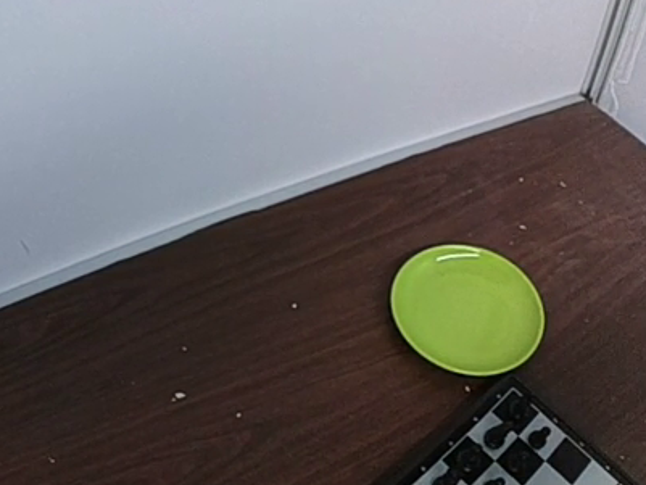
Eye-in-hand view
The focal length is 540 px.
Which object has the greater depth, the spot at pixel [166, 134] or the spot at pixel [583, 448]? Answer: the spot at pixel [166, 134]
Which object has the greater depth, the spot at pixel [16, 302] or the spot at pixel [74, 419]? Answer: the spot at pixel [16, 302]
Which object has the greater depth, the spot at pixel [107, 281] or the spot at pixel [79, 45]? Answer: the spot at pixel [107, 281]
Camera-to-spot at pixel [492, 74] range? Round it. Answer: 0.70 m
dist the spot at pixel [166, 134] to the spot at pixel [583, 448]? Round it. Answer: 0.48 m
